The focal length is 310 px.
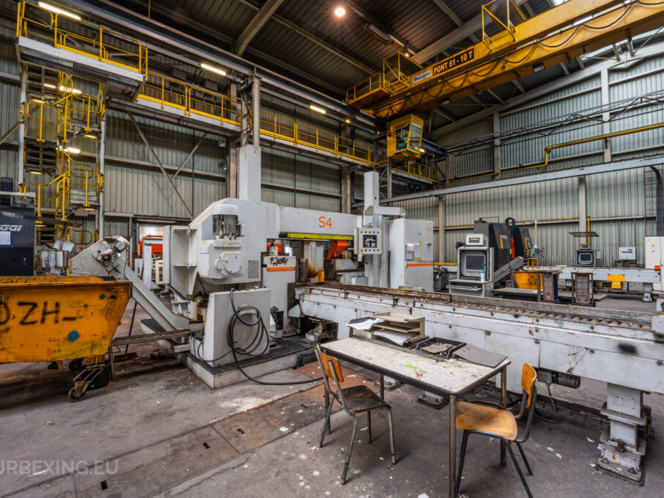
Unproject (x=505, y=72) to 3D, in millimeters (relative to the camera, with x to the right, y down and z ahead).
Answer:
(4236, -4330, 7833)

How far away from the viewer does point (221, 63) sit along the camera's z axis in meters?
8.12

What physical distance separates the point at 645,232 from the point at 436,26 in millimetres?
9006

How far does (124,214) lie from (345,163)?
7431 millimetres

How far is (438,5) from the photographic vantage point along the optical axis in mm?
8409

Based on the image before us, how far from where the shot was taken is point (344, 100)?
12536 mm

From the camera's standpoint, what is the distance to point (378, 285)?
5.47m

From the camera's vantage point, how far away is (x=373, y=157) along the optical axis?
13291 millimetres

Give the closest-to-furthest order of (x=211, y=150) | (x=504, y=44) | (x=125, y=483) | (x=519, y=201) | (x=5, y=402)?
(x=125, y=483) < (x=5, y=402) < (x=504, y=44) < (x=211, y=150) < (x=519, y=201)

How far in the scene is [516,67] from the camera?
7.64 metres

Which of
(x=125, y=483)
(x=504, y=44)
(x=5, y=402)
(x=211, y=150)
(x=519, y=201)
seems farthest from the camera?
(x=519, y=201)

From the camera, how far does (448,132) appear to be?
14671 mm

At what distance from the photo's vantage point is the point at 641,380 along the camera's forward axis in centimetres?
190

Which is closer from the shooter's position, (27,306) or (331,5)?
(27,306)

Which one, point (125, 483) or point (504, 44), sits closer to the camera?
point (125, 483)

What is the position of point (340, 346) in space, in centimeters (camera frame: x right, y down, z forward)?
(5, 72, 231)

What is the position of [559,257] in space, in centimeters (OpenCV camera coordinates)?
(804, 31, 1139)

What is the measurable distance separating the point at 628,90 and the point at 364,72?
28.3ft

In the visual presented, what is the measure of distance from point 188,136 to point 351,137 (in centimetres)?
645

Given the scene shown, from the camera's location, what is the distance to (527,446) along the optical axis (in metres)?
2.28

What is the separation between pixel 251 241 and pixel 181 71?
8343 millimetres

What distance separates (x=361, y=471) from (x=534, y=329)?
1.52m

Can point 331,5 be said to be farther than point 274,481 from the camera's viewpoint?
Yes
